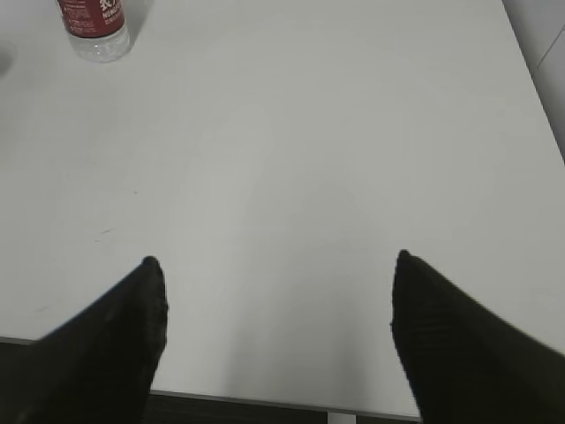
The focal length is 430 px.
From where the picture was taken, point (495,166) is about 440 mm away.
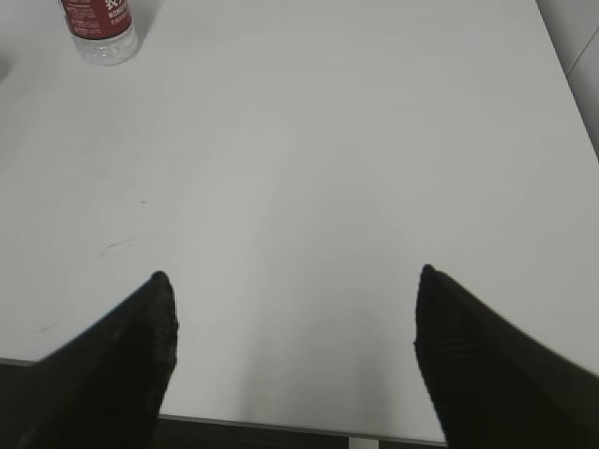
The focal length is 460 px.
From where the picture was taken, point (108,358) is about 81 mm away.
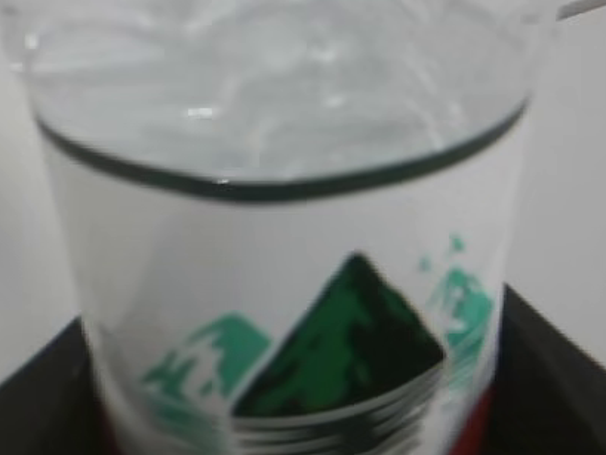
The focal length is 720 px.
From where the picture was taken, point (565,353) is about 93 mm away.
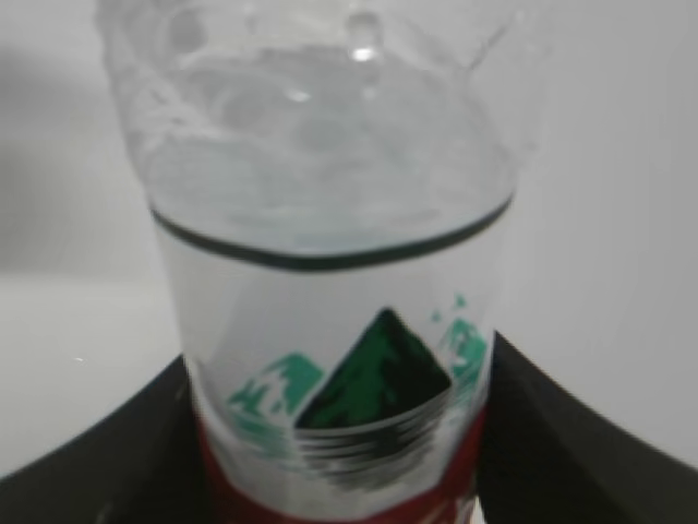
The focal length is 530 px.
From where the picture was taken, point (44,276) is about 209 mm away.
